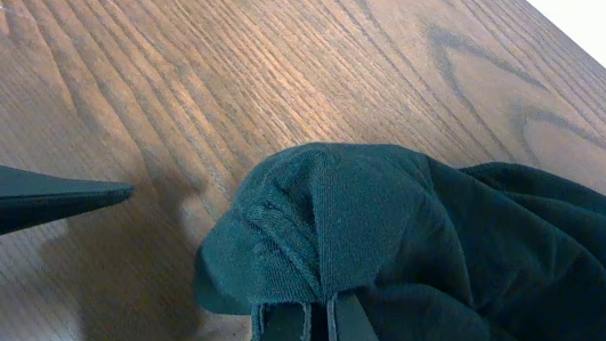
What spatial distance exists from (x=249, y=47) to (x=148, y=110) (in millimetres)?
86

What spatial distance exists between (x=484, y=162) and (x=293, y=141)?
0.144 metres

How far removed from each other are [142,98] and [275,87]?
0.092 metres

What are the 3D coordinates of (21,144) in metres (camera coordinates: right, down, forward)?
(-0.179, -0.017, 0.242)

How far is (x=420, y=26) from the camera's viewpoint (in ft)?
0.995

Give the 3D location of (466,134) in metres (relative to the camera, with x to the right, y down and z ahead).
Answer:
(0.125, -0.028, 0.278)

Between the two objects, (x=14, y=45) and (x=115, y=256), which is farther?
(x=14, y=45)

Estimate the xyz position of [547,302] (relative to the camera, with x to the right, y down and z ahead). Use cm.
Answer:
(16.1, 8.7, 23.5)

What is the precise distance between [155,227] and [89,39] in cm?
14.6

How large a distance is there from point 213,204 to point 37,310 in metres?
0.113

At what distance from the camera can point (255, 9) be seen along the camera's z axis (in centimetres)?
29.1

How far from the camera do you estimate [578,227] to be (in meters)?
0.245

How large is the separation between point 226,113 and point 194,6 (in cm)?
9.3

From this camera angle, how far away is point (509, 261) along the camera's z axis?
0.769 ft

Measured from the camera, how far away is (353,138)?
0.267 m

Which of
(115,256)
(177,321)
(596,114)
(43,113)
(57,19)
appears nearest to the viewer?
(177,321)

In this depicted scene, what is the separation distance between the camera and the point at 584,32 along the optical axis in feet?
0.989

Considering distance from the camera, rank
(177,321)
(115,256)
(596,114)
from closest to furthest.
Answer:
(177,321), (115,256), (596,114)

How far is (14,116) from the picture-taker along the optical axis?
0.808 feet

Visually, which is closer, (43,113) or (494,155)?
(43,113)

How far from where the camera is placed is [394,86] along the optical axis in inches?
11.16

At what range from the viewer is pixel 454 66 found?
29.5 cm
